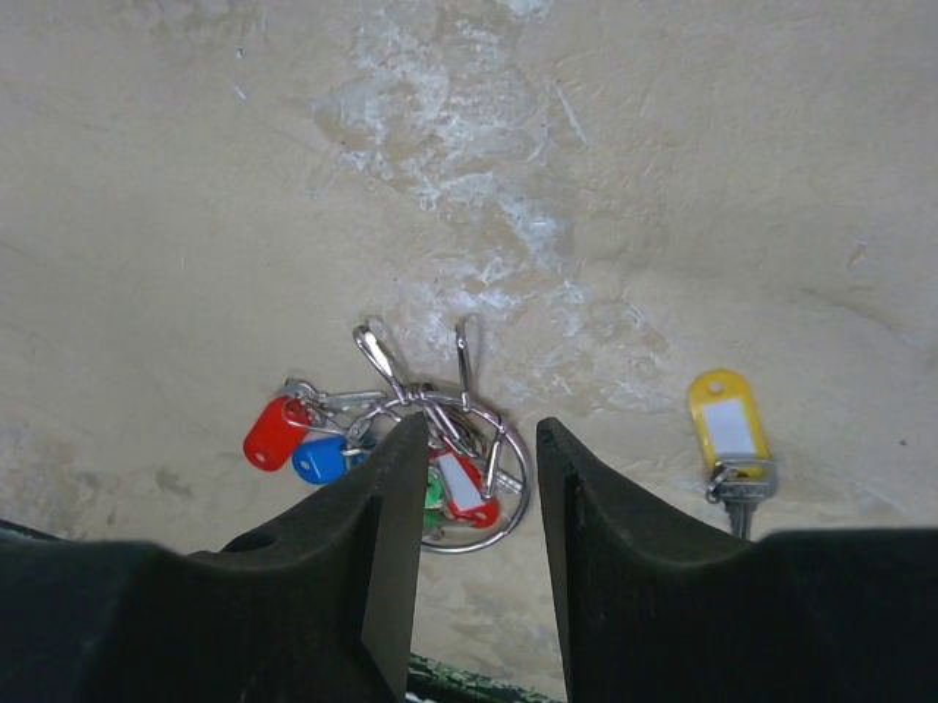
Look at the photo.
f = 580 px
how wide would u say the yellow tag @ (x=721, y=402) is roughly 0.9 inches
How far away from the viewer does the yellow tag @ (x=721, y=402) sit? roughly 8.4 inches
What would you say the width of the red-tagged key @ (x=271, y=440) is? roughly 0.9 inches
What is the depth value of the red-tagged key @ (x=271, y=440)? roughly 10.7 inches
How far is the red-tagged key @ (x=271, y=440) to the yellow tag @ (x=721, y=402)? roughly 7.8 inches
